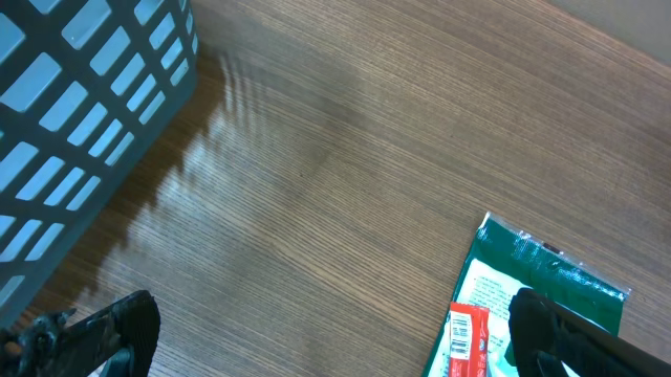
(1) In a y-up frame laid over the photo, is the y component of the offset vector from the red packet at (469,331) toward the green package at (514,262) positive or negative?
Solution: Positive
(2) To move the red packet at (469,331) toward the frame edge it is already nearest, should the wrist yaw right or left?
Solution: Left
